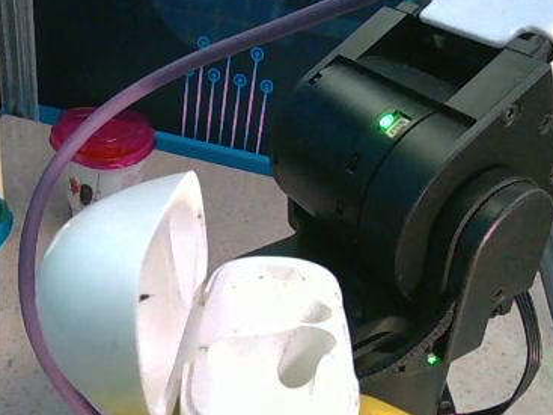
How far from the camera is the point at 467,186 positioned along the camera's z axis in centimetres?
15.3

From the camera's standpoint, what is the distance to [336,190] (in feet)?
0.563

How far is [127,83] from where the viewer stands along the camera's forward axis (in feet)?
2.693

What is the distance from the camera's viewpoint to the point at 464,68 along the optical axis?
6.86 inches

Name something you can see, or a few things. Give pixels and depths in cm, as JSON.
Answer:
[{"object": "white charging case", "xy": [268, 396], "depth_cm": 6.2}]

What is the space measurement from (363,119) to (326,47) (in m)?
0.590

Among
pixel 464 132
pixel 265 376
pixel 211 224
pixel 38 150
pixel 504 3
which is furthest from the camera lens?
pixel 38 150

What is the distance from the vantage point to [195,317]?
0.075 metres

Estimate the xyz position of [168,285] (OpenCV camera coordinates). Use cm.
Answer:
(-1.4, 1.0, 7.3)

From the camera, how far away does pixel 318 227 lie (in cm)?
21.5

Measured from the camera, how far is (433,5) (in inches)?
7.35

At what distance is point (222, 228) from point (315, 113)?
0.445 m

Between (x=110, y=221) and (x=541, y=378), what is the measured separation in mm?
500

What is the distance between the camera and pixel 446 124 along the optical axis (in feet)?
0.506

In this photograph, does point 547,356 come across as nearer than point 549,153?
No

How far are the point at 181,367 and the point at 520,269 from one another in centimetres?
12.6

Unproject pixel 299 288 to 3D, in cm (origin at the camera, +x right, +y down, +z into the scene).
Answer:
(0.3, 1.1, 8.0)

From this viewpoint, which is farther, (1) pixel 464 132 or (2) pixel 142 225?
(1) pixel 464 132
